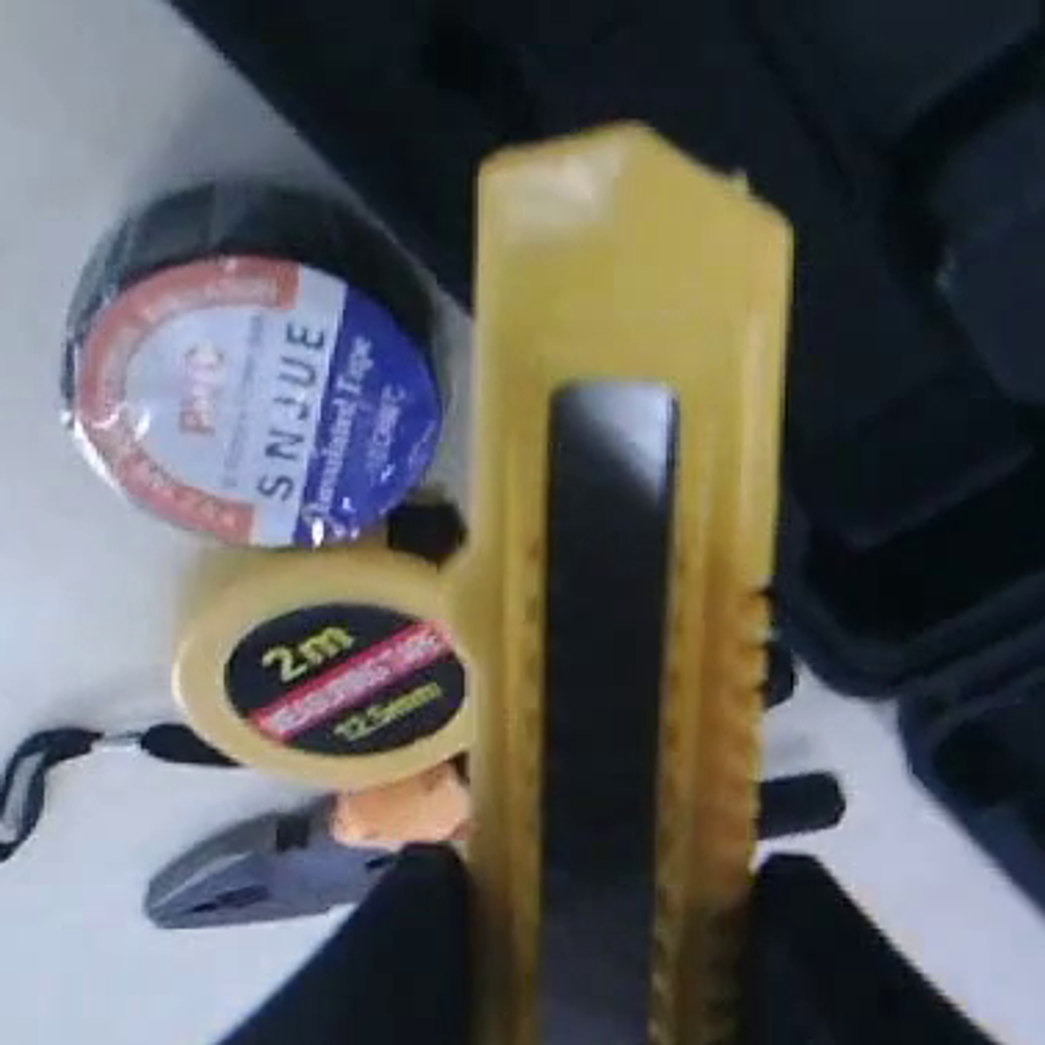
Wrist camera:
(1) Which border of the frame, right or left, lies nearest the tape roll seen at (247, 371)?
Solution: Left.
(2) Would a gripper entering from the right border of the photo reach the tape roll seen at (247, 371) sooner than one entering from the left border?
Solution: No.
